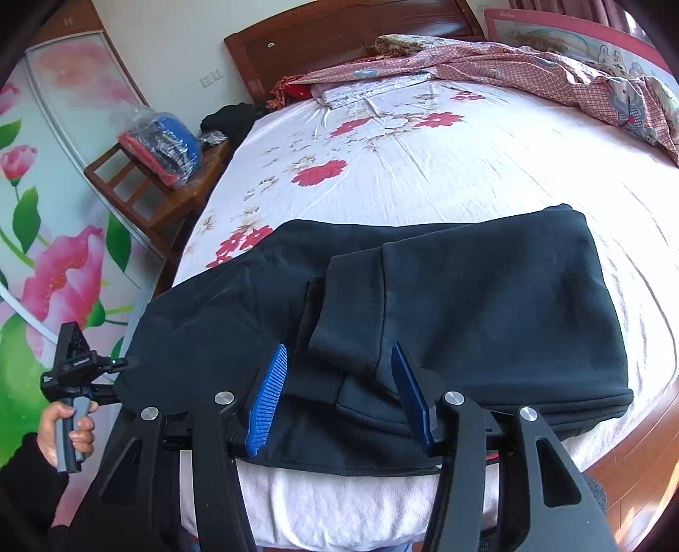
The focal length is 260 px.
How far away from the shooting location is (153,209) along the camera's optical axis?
104.1 centimetres

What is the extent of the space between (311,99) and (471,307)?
50.26 inches

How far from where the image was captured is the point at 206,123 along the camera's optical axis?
4.267 feet

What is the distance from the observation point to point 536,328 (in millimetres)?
149

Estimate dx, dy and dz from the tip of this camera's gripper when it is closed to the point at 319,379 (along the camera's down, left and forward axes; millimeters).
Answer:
(38, 18, 69)

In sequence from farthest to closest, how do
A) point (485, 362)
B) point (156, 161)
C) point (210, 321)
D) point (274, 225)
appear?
point (156, 161) > point (274, 225) > point (210, 321) > point (485, 362)

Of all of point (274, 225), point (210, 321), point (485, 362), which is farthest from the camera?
point (274, 225)

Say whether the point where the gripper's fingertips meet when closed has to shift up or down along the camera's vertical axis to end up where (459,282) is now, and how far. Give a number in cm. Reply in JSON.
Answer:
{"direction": "up", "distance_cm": 3.9}

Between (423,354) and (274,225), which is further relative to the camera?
(274,225)

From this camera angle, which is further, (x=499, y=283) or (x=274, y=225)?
(x=274, y=225)

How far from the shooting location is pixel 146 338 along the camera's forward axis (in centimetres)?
29.3

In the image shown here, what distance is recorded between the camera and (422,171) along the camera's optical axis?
0.36m

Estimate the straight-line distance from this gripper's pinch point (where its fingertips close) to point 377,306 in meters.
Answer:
0.08

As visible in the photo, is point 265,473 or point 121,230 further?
point 121,230

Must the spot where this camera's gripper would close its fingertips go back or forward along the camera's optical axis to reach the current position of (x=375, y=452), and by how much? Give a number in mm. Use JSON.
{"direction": "forward", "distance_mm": 28}

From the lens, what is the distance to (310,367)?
210mm

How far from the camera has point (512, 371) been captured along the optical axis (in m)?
0.14

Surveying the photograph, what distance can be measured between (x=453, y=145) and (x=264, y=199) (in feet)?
1.20

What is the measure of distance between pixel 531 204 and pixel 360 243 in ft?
0.74

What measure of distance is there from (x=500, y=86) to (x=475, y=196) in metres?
0.66

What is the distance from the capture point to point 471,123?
42.2 cm

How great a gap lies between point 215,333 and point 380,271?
0.19m

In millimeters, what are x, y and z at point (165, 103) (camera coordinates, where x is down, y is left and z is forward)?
(-1360, 1311, 1279)

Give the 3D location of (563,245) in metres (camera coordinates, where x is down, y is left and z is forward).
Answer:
(-0.032, -0.182, 0.155)

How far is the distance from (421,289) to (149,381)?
1.042 feet

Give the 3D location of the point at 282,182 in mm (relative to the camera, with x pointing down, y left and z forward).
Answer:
(-205, 116, 489)

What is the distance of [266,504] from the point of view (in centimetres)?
16.4
